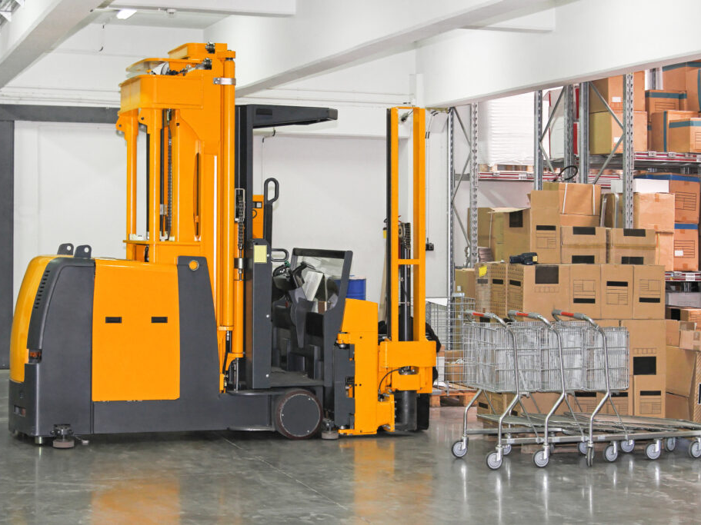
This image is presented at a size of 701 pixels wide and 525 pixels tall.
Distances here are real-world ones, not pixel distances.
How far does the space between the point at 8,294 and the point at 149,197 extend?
5.33m

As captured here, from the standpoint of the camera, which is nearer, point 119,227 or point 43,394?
point 43,394

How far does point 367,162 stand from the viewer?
575 inches

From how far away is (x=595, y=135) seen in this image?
11.3 meters

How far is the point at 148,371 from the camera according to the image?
308 inches

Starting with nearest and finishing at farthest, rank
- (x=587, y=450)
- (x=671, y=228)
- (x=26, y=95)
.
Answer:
1. (x=587, y=450)
2. (x=671, y=228)
3. (x=26, y=95)

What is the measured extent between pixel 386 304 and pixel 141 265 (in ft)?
6.76

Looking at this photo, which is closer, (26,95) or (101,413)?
(101,413)

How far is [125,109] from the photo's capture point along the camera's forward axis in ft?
27.8

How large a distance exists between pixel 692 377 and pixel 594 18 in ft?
10.8

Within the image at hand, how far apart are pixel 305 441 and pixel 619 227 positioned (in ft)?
12.7

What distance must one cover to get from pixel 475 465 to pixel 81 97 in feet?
25.4

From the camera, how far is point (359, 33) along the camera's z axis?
878 cm

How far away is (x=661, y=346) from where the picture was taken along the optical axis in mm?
8690

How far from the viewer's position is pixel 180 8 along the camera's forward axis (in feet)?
29.9

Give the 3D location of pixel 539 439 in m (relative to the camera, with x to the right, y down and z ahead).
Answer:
(1.37, 1.29, 7.59)

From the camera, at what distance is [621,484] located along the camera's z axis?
704 centimetres

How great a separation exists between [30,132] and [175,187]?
560 centimetres

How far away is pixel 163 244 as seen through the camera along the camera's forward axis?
8056 mm

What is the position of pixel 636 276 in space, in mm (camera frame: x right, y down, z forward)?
(2404, 116, 8767)

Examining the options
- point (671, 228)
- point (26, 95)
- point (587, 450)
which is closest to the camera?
point (587, 450)

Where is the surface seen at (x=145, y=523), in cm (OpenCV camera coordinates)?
(-115, 147, 582)

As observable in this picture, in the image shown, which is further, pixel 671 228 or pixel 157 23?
pixel 157 23
